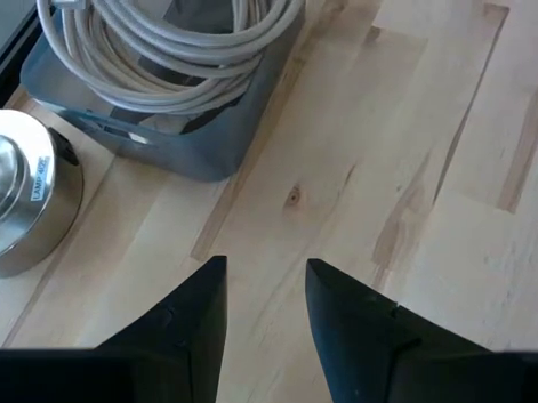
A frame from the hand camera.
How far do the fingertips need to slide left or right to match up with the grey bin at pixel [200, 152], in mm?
Left by 31 millimeters
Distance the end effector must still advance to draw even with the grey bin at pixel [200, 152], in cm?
13.0 centimeters
